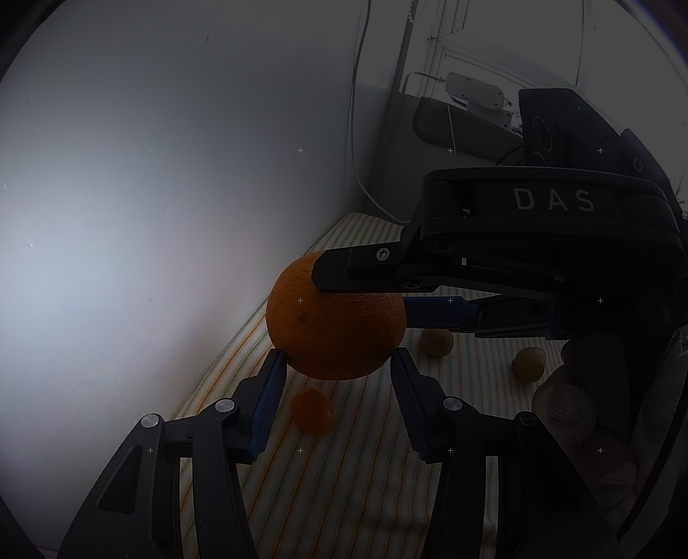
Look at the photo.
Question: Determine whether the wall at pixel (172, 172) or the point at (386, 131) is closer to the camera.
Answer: The wall at pixel (172, 172)

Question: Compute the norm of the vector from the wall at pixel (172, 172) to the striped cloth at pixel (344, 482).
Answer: 0.168m

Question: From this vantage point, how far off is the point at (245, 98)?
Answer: 0.098m

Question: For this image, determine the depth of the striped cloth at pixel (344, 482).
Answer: 0.114m

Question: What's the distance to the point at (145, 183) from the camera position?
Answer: 0.071m

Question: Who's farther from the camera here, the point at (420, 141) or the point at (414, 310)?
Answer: The point at (420, 141)

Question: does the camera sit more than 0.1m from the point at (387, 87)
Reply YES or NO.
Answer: YES

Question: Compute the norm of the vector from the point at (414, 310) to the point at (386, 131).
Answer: 0.389m

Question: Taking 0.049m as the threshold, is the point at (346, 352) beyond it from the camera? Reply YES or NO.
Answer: YES

